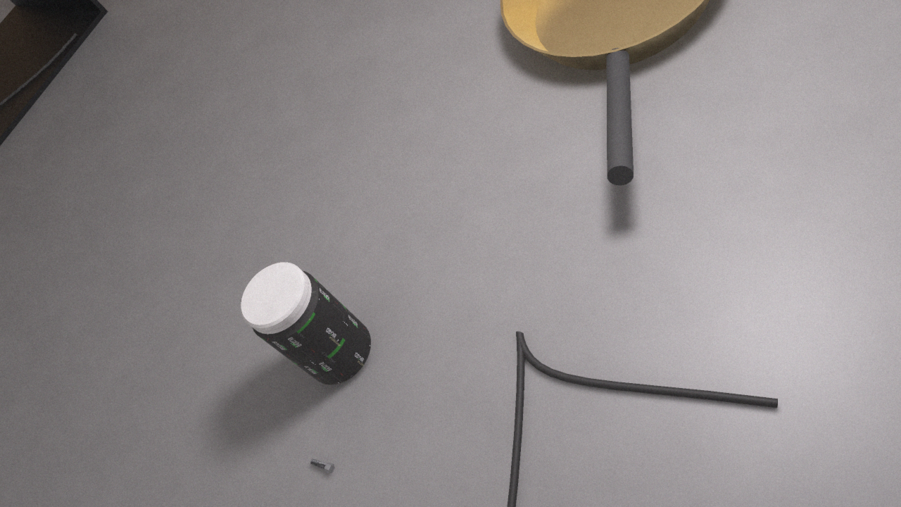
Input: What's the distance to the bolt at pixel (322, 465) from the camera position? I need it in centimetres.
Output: Roughly 69.3 cm.
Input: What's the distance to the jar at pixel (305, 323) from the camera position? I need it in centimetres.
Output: Roughly 65.7 cm.
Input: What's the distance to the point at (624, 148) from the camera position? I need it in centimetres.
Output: Roughly 66.2 cm.
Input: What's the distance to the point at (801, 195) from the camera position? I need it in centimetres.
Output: Roughly 65.3 cm.
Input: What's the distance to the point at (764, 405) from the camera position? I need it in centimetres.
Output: Roughly 57.4 cm.
